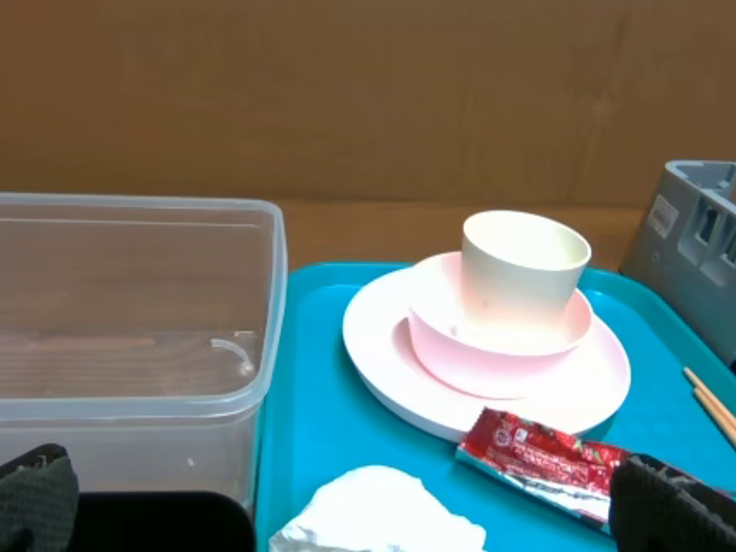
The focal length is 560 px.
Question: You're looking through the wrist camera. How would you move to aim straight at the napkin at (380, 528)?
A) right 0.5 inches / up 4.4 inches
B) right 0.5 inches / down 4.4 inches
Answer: B) right 0.5 inches / down 4.4 inches

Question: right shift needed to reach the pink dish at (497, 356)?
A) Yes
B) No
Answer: A) Yes

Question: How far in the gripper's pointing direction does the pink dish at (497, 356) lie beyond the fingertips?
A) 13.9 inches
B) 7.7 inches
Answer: B) 7.7 inches

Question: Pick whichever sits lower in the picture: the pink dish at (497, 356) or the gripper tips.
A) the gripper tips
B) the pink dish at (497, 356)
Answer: A) the gripper tips

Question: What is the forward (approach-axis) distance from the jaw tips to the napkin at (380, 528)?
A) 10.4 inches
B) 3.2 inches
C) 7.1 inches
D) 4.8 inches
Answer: B) 3.2 inches

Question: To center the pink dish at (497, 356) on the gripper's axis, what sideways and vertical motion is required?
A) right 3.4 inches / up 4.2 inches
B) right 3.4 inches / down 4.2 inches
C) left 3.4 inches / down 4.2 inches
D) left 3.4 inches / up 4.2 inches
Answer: B) right 3.4 inches / down 4.2 inches

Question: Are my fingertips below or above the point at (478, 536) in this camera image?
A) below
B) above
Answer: B) above

